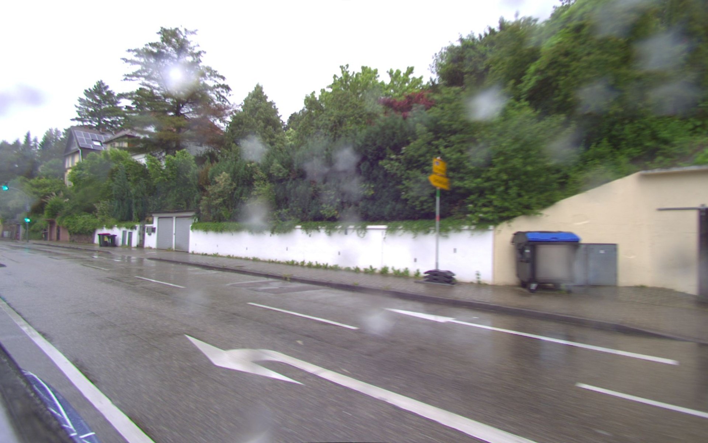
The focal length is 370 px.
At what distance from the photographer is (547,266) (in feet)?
28.6

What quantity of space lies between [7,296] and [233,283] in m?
11.1

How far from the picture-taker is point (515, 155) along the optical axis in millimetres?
9732

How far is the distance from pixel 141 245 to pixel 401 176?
837 inches

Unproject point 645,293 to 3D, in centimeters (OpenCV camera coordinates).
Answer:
(778, 186, 965)

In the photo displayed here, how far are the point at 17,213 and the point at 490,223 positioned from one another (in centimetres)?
7010

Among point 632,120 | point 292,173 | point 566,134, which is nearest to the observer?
point 566,134

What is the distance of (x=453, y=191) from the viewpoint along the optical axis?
36.3 ft

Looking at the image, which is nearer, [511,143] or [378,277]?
[511,143]

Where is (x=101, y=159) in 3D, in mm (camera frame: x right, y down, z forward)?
(-26031, -6239, 38833)

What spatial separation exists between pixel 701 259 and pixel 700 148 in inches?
120

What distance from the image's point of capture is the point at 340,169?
14.3 metres

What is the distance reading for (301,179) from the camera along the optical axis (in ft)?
51.8

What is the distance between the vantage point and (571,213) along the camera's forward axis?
9.90 metres

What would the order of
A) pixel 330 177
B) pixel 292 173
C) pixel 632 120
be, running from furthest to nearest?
1. pixel 292 173
2. pixel 330 177
3. pixel 632 120

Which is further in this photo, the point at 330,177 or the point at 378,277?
the point at 330,177

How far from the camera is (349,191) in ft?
45.3

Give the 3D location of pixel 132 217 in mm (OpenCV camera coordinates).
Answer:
(-16785, -216, 28584)

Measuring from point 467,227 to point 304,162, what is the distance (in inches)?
300

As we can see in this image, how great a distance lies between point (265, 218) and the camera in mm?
17453

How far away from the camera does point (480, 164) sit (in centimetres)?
1039

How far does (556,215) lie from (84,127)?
248 ft

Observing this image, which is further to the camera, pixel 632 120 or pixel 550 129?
pixel 632 120
